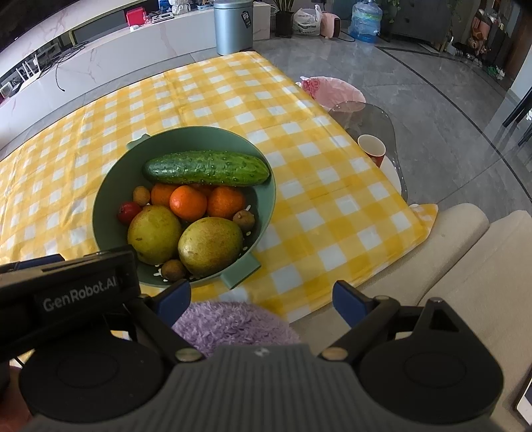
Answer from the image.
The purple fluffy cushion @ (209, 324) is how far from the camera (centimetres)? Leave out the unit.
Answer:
16.8
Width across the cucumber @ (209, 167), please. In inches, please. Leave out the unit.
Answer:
1.4
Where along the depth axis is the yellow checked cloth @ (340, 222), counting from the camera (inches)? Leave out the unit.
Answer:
12.2
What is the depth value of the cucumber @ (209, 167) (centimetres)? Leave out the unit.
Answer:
24.4
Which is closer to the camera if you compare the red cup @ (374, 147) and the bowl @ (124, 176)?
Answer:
bowl
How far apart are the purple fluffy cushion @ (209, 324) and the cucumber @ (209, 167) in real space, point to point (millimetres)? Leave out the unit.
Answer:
152
